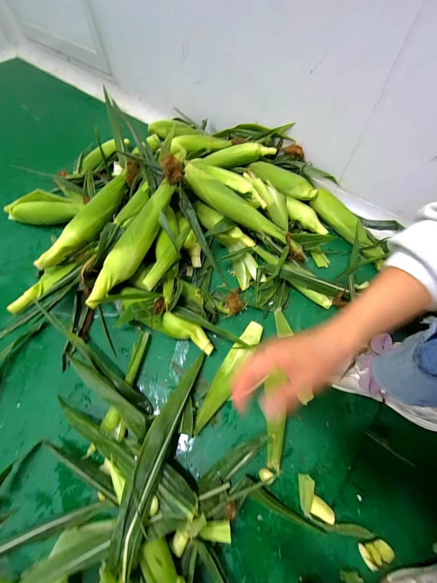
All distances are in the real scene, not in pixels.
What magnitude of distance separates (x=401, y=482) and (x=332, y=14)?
0.790 m

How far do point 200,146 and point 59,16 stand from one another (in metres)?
0.902

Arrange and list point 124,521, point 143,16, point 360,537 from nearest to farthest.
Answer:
1. point 124,521
2. point 360,537
3. point 143,16

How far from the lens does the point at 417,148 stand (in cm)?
52.5

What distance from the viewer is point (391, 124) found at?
50.5cm

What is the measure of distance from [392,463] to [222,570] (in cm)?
29.3

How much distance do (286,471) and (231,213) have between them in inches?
19.80

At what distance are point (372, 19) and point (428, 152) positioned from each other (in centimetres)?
27.6

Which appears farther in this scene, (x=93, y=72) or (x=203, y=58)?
(x=93, y=72)

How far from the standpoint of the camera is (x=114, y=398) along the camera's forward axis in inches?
16.00

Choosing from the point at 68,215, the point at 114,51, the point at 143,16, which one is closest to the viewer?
the point at 68,215

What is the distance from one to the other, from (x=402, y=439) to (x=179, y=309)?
1.416 feet

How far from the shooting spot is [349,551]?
1.146 ft

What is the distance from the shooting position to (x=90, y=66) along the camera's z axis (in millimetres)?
975

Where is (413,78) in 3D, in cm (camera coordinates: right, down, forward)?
(35.6, -39.1, 44.2)

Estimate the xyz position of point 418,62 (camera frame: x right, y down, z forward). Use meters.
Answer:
(0.350, -0.402, 0.423)

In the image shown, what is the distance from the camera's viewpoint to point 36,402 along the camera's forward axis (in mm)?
446

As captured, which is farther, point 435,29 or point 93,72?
point 93,72

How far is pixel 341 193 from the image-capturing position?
0.639 m

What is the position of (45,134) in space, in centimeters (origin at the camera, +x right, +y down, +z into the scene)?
(-72.6, -66.1, 99.7)

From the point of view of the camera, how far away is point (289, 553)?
35.0cm

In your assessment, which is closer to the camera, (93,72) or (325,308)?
(325,308)

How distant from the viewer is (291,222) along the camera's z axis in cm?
59.5
